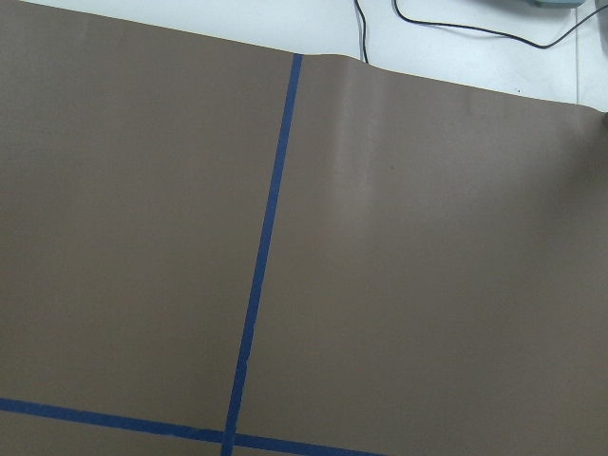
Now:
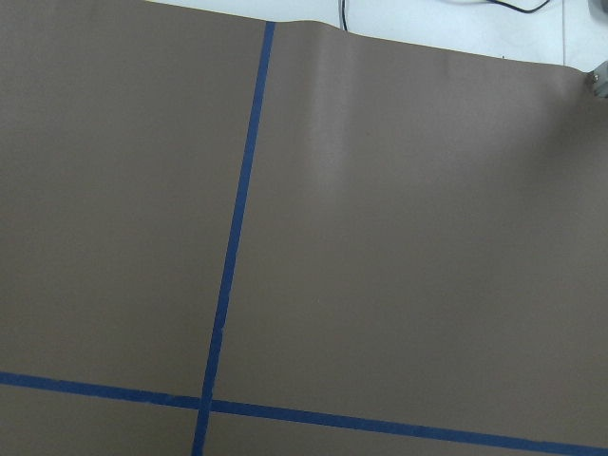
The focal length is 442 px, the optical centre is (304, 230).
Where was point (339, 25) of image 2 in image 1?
[360, 56]
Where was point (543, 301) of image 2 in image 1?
[563, 338]
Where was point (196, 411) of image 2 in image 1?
[219, 446]
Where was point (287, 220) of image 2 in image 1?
[312, 252]
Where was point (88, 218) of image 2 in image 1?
[115, 245]
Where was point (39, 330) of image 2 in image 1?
[62, 358]
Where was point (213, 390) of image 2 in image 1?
[237, 424]
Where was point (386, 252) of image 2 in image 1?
[409, 286]
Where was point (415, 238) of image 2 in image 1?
[438, 273]
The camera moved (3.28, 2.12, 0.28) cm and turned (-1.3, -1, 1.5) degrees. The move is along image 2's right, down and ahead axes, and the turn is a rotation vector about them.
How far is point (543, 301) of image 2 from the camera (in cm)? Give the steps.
Match in image 1: (563, 338)
Lens distortion: small
Corrected for the turn = (563, 338) rotated by (1.3, 1, -1.5) degrees = (575, 322)
Parallax in x = 575 - 543 = 32 px
Pixels from centre = 575 - 304 = 271 px
Depth = (focal length * move right - pixels from centre * move ahead) / parallax = (442 * 3.28 - 271 * 0.28) / 32 = (1449.76 - 75.88) / 32 = 1373.88 / 32 = 42.9 cm
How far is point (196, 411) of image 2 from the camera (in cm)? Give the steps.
Match in image 1: (219, 446)
Lens distortion: small
Corrected for the turn = (219, 446) rotated by (1.3, 1, -1.5) degrees = (233, 435)
Parallax in x = 233 - 196 = 37 px
Pixels from centre = 233 - 304 = -71 px
Depth = (focal length * move right - pixels from centre * move ahead) / parallax = (442 * 3.28 - (-71) * 0.28) / 37 = (1449.76 - (-19.88)) / 37 = 1469.64 / 37 = 39.7 cm
